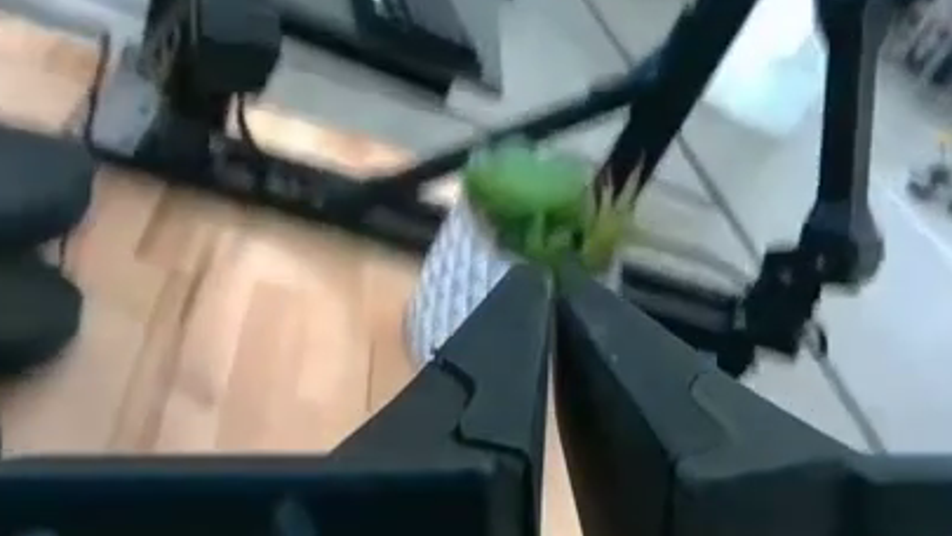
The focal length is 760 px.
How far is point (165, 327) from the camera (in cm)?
47.3
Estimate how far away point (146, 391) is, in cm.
42.8
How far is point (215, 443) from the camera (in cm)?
41.9
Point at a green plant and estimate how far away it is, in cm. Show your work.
Position in the image: (558, 217)
Endpoints: (464, 180), (629, 235)
Size in pixels = sqrt((629 - 464)**2 + (235 - 180)**2) = 174 px
Real size ~ 11.8 cm
Depth = focal length * real size / size in pixels = 760 * 11.8 / 174 = 51.5 cm
